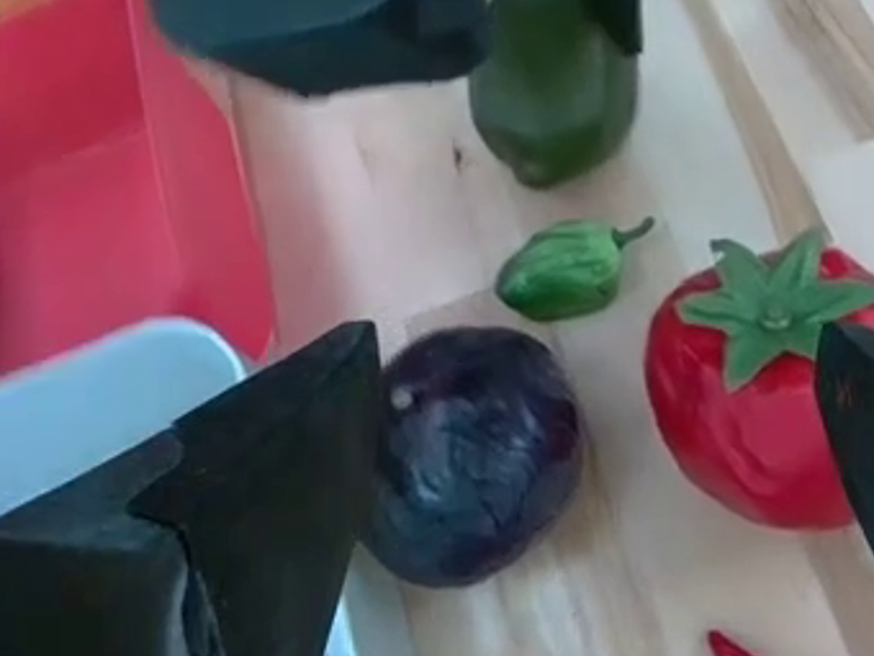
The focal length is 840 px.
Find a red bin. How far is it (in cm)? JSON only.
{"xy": [158, 135], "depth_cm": 23.4}
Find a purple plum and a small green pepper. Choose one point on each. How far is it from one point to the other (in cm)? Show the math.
Purple plum: at (476, 448), depth ≈ 19.3 cm
Small green pepper: at (566, 271), depth ≈ 24.3 cm
Offset in the image plane ≈ 4.5 cm
Depth offset = 24.3 − 19.3 = 5.0 cm
Straight-line distance = √(offset in the image plane² + depth offset²) = √(4.5² + 5.0²) = 6.7 cm
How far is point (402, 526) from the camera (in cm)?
19.5
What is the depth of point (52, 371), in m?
0.196
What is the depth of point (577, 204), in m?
0.270
